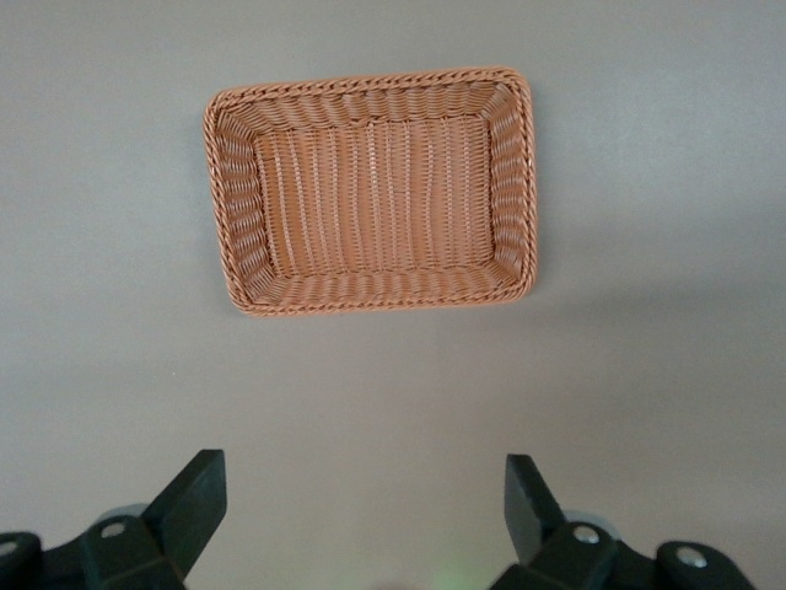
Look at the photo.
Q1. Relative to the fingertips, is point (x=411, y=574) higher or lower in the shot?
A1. lower

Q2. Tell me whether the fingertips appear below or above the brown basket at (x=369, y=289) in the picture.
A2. below

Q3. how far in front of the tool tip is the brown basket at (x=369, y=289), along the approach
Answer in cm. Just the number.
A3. 39.2

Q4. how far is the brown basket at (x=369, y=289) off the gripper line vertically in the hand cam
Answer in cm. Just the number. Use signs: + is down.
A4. -4.0

